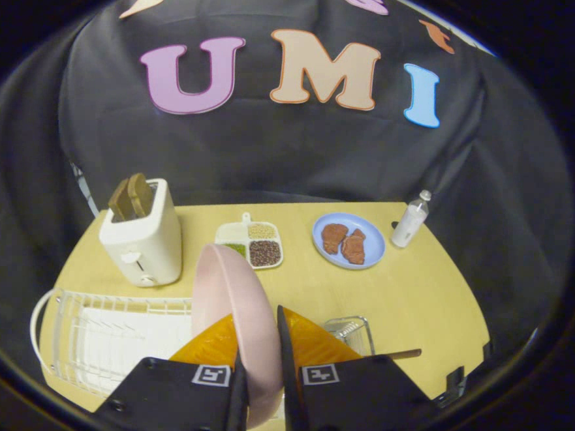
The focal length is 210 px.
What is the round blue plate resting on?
The blue plate is resting on the yellowish table.
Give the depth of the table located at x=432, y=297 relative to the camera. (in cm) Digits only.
42.1
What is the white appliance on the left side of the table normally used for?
Toasting bread
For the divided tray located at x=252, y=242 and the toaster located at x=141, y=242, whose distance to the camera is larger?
divided tray
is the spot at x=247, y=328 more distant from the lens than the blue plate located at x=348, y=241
no
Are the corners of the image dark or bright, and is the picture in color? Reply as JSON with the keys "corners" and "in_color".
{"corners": "dark", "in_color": true}
